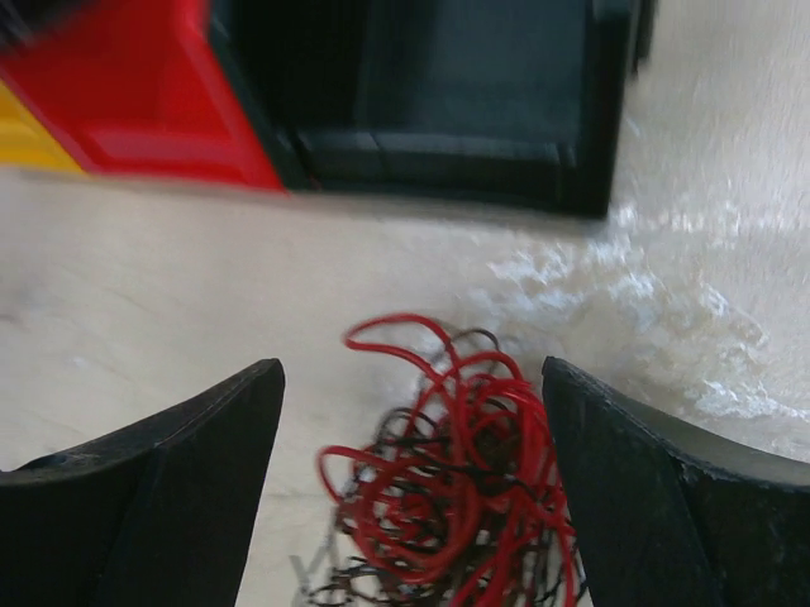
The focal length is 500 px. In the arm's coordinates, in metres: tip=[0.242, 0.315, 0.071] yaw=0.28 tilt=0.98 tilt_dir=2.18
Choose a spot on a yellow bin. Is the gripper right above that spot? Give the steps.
Yellow bin: pixel (27, 144)
Going straight down, the gripper lands at: (469, 360)
Offset right in the picture ≈ -0.204 m
Offset up in the picture ≈ 0.101 m
Picture right, in the arm's axes = (cos(yaw), sin(yaw)) = (cos(0.28), sin(0.28)) = (0.961, 0.276)
Picture up, in the arm's axes = (-sin(yaw), cos(yaw)) = (-0.276, 0.961)
Move = offset right * picture right + offset up * picture up = -0.204 * (0.961, 0.276) + 0.101 * (-0.276, 0.961) = (-0.224, 0.041) m
Goal = tip + move = (0.242, 0.315) + (-0.224, 0.041) = (0.018, 0.356) m
Distance to move = sqrt((-0.224)^2 + 0.041^2) = 0.228 m
Lined up (within 0.02 m)? 0.228 >= 0.02, so no
